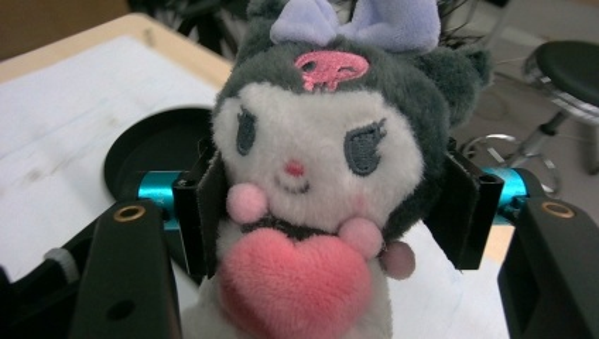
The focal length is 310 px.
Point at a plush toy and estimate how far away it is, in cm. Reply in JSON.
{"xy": [346, 96], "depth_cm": 8.0}
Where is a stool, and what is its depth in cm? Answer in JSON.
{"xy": [560, 69], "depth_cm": 74.4}
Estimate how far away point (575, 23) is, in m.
1.322
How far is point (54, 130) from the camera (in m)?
0.368
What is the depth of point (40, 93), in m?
0.407
